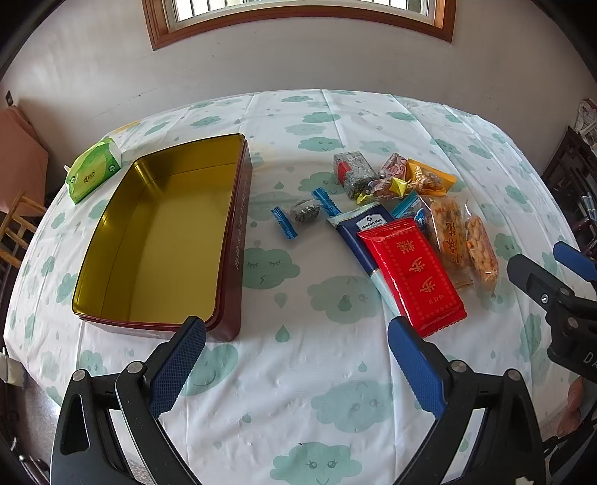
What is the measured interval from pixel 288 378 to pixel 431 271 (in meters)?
0.145

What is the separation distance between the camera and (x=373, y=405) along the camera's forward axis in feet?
0.470

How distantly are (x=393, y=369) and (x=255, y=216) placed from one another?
0.664 feet

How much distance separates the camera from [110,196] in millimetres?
296

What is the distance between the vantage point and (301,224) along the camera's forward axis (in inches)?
9.29

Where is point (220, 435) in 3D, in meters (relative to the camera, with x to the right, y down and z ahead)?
(-0.061, 0.144, 0.133)

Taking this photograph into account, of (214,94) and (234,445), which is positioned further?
(214,94)

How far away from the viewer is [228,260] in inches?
6.53

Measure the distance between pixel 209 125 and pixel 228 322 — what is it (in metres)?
0.394

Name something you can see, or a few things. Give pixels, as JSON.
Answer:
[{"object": "unfilled tin", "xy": [239, 238]}]

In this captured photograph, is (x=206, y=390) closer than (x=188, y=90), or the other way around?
(x=206, y=390)

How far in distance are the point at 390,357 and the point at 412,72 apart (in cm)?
131.7

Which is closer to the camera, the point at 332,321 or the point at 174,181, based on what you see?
the point at 332,321

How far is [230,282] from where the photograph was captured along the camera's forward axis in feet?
0.547

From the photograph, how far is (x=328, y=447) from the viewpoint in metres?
0.127

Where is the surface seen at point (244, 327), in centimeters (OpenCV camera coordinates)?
(-4.4, 6.2, 18.3)

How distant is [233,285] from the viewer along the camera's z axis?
17.6 centimetres

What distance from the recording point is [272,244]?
0.738ft
